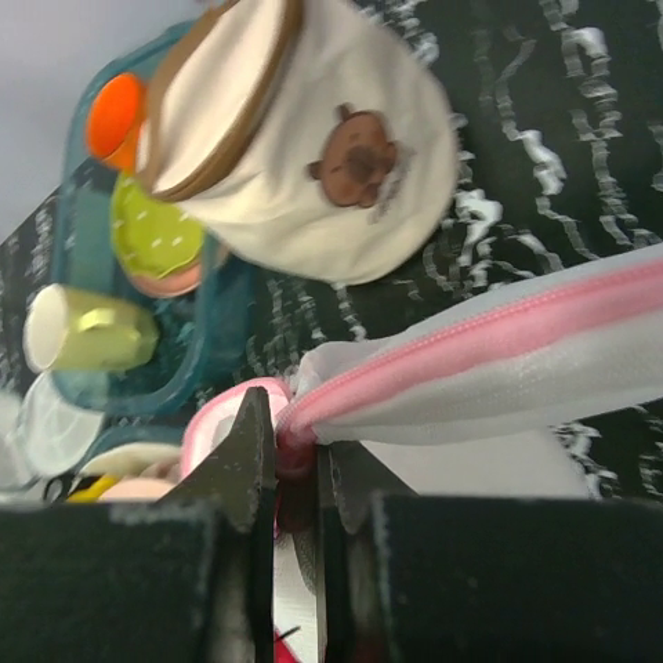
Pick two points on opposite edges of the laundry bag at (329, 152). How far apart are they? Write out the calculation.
Physical span ≈ 21.4 cm
Opposite edges: (173, 47), (435, 224)
Span in the image = √((435 − 173)² + (224 − 47)²) = 316 px
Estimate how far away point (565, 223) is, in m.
0.356
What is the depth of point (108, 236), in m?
0.619
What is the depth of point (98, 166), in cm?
62.1
